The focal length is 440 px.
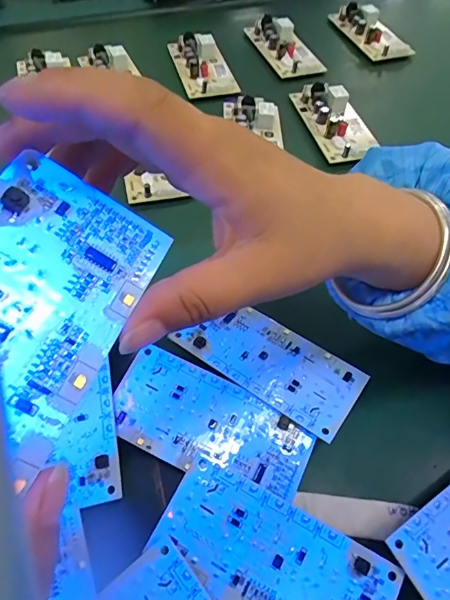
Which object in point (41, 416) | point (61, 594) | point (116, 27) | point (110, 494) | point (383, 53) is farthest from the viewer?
point (116, 27)

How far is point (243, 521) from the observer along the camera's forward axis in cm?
22.4

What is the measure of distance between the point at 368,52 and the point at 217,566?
1.710ft

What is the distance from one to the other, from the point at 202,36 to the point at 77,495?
46.7 cm

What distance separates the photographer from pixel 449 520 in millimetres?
225

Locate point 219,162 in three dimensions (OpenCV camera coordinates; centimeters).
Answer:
(-0.2, -4.1, 13.3)

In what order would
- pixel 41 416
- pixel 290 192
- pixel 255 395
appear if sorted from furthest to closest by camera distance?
pixel 255 395, pixel 290 192, pixel 41 416

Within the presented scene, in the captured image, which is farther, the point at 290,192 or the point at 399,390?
the point at 399,390

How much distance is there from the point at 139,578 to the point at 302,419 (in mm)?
113

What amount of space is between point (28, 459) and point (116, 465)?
0.421ft

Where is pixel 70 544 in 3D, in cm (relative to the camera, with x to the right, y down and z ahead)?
(-7.6, 12.0, 21.8)

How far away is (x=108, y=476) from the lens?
235mm

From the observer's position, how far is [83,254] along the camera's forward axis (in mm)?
141

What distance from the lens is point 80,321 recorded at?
135 millimetres

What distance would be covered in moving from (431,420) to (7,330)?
0.257m

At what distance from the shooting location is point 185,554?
0.217 meters

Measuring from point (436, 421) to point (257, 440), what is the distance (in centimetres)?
12.1

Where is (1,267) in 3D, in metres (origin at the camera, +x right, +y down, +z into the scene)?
(-0.065, -0.009, 0.130)

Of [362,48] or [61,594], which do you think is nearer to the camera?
[61,594]

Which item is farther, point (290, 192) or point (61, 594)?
point (61, 594)

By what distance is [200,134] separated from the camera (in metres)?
0.129

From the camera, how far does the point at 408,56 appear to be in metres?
0.491

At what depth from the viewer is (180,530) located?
22.2 centimetres
